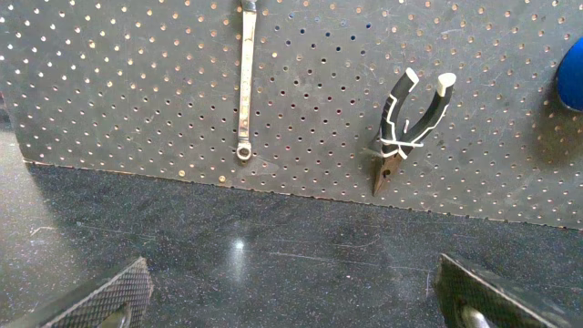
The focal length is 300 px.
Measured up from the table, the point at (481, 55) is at 19.4 cm.
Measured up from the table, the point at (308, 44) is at 18.4 cm.
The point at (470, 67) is 18.2 cm above the table.
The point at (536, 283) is 0.0 cm above the table.
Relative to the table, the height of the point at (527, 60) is 19.4 cm.
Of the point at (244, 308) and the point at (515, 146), the point at (515, 146) is higher.
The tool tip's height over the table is 14.9 cm.
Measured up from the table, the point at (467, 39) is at 20.6 cm.
